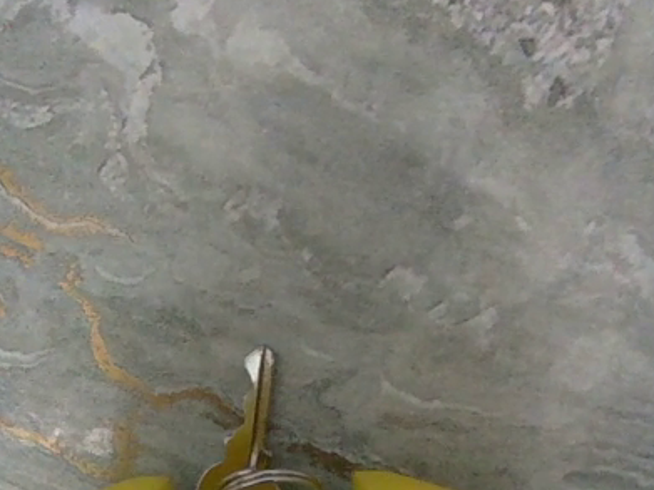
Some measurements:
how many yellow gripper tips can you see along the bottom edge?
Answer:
there are two yellow tips.
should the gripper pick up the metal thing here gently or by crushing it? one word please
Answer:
gently
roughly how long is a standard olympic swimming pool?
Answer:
it's about 50 metres long.
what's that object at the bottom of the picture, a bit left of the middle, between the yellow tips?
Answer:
it's a metal key on a ring.
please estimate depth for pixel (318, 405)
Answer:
9.2 centimetres
